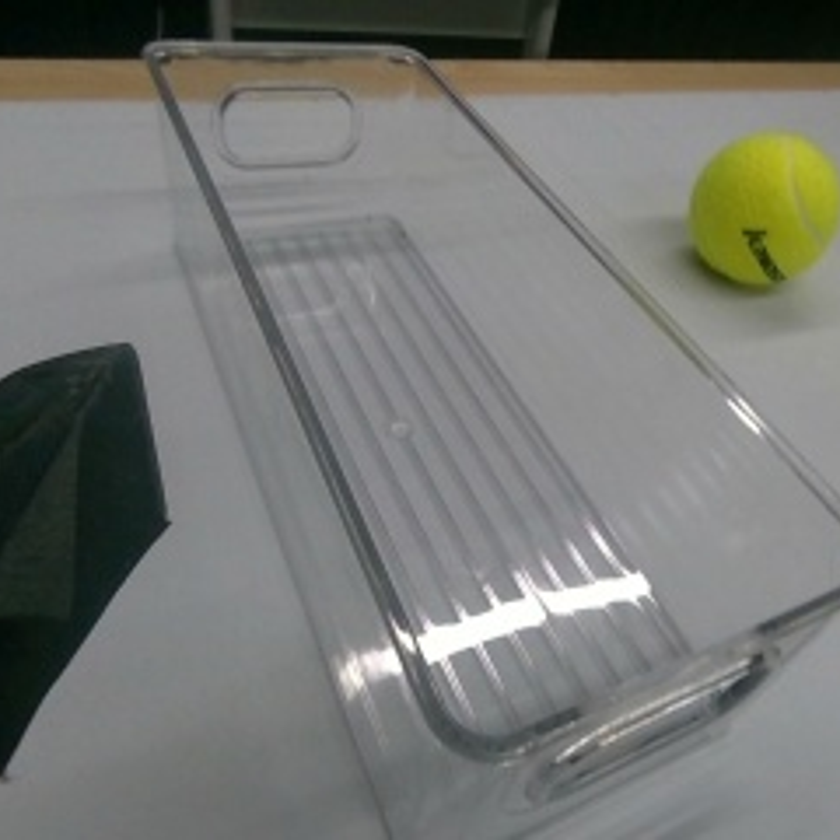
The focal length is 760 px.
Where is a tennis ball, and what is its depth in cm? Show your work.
Position in the image: (764, 194)
Endpoints: (766, 134), (766, 285)
Size in the image = 285 - 134 = 151 px
Actual size ≈ 6.3 cm
Distance from the camera = focal length * actual size / size in the image = 760 * 6.3 / 151 = 31.7 cm
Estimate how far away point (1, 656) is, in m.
0.062
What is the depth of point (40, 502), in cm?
6.6
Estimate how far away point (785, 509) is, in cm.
16.9
